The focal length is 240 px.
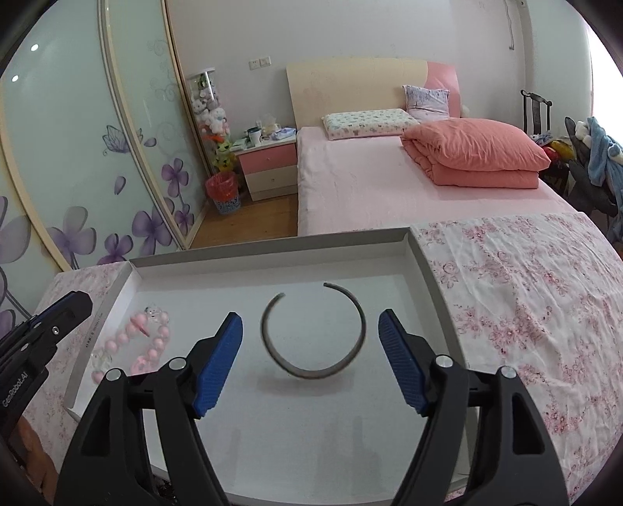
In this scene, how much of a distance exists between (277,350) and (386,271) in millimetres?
117

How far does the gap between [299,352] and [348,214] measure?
70.4 centimetres

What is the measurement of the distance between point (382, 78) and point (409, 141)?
2.723 ft

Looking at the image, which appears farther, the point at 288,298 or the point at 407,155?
the point at 407,155

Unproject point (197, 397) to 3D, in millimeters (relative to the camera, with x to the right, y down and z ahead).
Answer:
(-36, 46, 60)

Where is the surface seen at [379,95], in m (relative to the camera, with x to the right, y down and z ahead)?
(0.543, -1.264, 1.573)

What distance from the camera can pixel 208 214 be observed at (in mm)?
1893

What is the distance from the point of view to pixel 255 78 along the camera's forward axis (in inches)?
60.02

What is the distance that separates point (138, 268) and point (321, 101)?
1853 mm

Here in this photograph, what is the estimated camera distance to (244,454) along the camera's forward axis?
0.365 feet

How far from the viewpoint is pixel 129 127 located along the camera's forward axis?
0.93 meters

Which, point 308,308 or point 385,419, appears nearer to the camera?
point 385,419

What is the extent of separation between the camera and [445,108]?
1492 mm

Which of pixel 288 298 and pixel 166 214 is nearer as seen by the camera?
pixel 288 298

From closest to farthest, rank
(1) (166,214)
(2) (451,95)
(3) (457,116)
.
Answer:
(1) (166,214), (2) (451,95), (3) (457,116)

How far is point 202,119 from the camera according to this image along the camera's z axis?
1.54m

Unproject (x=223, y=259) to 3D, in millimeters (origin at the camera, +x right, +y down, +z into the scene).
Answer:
(-89, 7, 233)

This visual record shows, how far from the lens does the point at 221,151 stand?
1.71 m

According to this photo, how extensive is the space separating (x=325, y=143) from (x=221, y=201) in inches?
35.36

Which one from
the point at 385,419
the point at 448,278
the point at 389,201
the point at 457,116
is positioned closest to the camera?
the point at 385,419

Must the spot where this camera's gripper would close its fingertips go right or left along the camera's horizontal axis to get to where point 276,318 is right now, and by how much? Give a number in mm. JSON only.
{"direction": "left", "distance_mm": 30}

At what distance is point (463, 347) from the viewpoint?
145 millimetres

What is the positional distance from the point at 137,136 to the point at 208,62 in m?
0.95

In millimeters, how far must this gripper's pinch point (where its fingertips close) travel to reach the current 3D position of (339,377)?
56

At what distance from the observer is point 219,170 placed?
5.970 feet

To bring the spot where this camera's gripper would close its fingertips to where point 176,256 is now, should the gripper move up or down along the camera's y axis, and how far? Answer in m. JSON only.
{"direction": "up", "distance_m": 0.032}

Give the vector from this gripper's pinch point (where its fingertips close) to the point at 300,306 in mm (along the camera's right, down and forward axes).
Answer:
(-11, 9, 69)
